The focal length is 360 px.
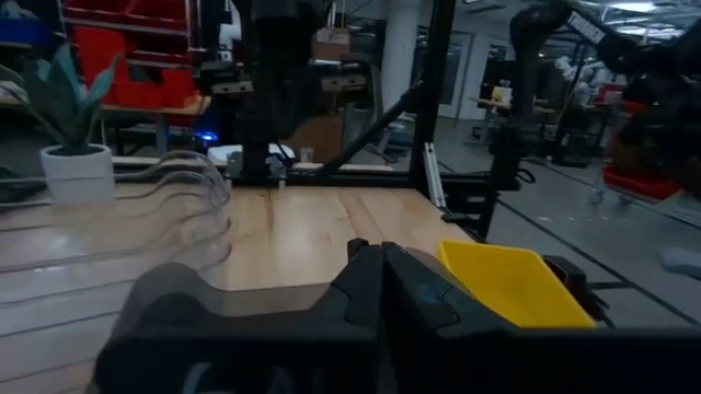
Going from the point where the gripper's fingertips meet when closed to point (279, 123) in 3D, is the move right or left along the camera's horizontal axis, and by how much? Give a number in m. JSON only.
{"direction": "left", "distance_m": 0.084}

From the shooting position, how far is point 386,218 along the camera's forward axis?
66.5 cm

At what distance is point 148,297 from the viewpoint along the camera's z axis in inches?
8.23

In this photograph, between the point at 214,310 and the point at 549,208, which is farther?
the point at 549,208

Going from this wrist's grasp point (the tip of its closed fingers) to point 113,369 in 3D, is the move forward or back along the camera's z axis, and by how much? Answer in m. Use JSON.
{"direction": "back", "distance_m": 0.076}

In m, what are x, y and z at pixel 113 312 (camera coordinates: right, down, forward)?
(-0.239, 0.112, 0.350)

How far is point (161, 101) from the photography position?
8.468 feet

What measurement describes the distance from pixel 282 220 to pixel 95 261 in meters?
0.266

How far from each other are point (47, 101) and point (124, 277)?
0.391 metres

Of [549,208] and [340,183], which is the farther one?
[549,208]

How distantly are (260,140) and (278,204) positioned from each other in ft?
0.498

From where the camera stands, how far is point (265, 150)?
2.445 ft

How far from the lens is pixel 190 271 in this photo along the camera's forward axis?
238 mm

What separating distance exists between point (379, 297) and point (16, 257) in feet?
1.780

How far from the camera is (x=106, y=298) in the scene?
368mm

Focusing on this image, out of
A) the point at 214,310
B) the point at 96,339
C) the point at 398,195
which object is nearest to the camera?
the point at 214,310

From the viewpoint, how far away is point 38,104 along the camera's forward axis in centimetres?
57.9

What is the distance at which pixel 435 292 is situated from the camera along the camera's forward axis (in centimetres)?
7.3

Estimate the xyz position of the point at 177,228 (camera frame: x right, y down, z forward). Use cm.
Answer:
(-26.5, 4.3, 53.4)

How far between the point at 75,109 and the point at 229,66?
0.398m

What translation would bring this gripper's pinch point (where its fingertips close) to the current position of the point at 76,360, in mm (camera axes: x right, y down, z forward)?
(-242, 115, 184)

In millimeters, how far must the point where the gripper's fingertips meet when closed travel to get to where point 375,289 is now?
36

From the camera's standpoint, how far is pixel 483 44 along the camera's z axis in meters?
4.629

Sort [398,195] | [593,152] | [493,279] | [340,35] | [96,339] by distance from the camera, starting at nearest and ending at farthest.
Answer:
[96,339] → [493,279] → [398,195] → [340,35] → [593,152]

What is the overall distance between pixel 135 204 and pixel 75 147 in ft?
0.532

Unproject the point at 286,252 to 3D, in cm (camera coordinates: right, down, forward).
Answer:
(-9.6, 7.5, 51.2)

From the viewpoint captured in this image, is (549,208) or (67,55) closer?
(67,55)
